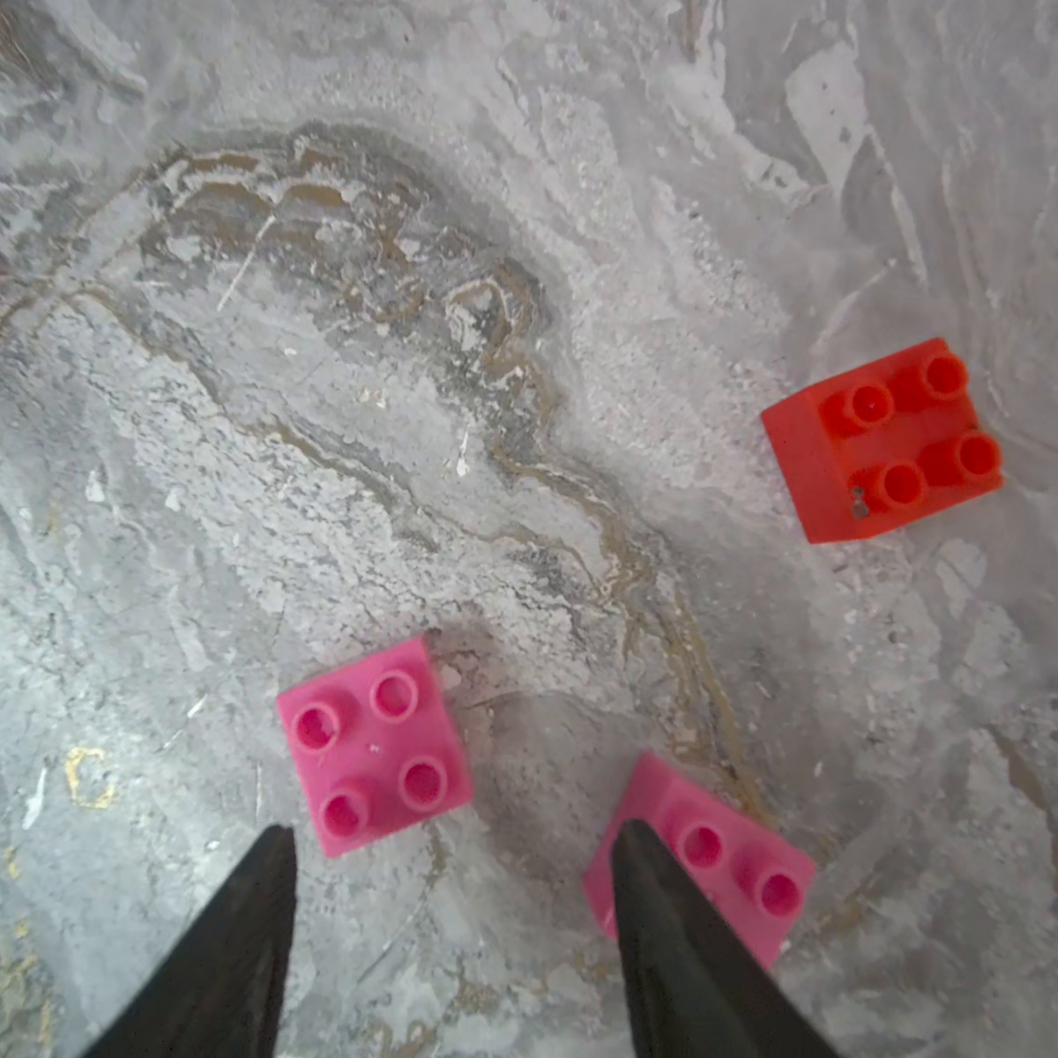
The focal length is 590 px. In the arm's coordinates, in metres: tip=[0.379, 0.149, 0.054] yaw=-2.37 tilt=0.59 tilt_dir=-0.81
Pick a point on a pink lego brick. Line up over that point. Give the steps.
Pink lego brick: at (373, 736)
Going straight down, the gripper lands at: (463, 808)
Error right in the image ~ -0.019 m
Error up in the image ~ 0.012 m
Image right, in the arm's axes = (cos(yaw), sin(yaw)) = (cos(-2.37), sin(-2.37)) = (-0.717, -0.697)
Image up, in the arm's axes = (-sin(yaw), cos(yaw)) = (0.697, -0.717)
Move = error right * image right + error up * image up = -0.019 * (-0.717, -0.697) + 0.012 * (0.697, -0.717) = (0.022, 0.005) m
Goal = tip + move = (0.379, 0.149) + (0.022, 0.005) = (0.401, 0.154) m
Length of the move = sqrt(0.022**2 + 0.005**2) = 0.023 m
Lined up before moving (within 0.02 m)? 0.023 >= 0.02, so no
